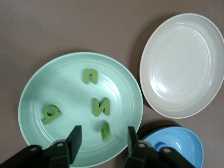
To be aimed dead at the beige plate at 182,64, I should move in my camera view up.
In the photo, the matte round pale green plate at 32,94 is found to the left of the gripper.
Compared with the jaws, the beige plate at 182,64 is off to the right.
